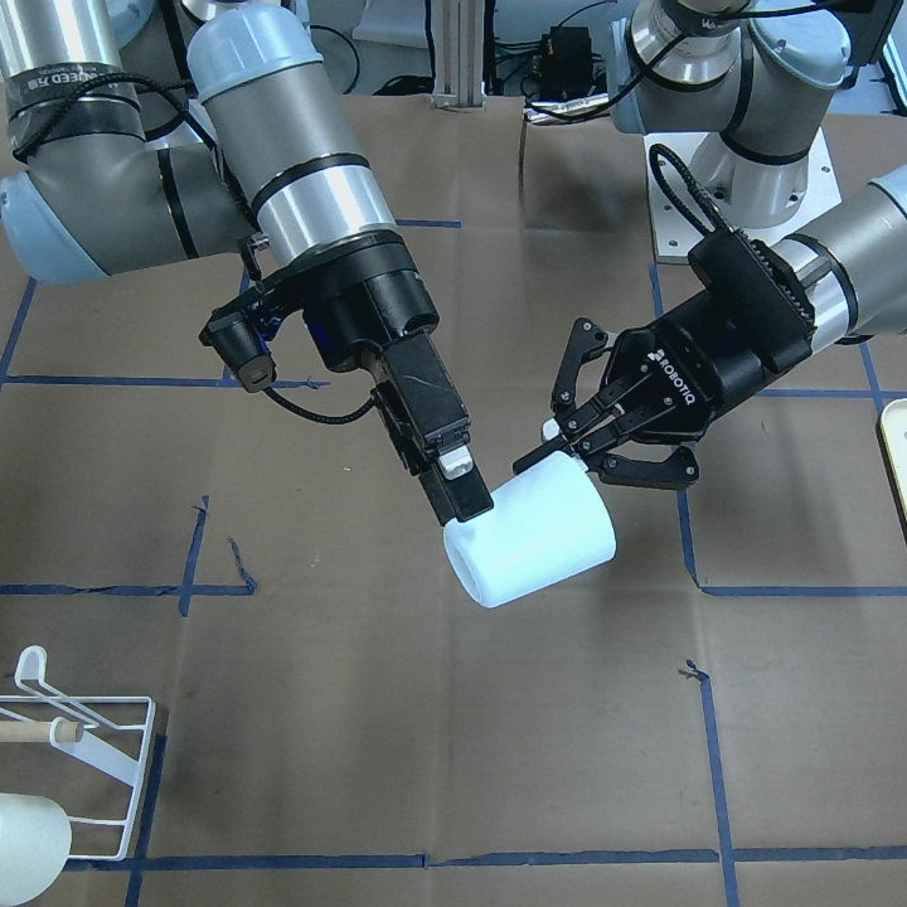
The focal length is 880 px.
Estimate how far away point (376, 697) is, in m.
0.80
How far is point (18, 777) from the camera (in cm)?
74.8
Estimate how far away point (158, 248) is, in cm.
59.7
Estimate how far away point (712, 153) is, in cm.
107.6
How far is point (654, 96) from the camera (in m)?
0.93
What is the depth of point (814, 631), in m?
0.85
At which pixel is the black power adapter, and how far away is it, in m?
(571, 66), 2.218 m
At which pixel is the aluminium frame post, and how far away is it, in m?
(459, 25), 1.093 m
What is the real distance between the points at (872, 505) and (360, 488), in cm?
53.5
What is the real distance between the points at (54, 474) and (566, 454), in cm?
62.4
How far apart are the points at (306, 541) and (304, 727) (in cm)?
18.2
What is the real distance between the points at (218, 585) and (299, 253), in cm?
44.4
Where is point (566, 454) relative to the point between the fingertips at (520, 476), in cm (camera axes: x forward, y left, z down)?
-1.4, -2.7, -1.4
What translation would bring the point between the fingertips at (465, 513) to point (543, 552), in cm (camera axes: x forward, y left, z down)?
-1.6, -4.7, 2.2
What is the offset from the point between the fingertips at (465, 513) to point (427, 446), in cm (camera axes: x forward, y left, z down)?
-5.7, 1.7, -4.0
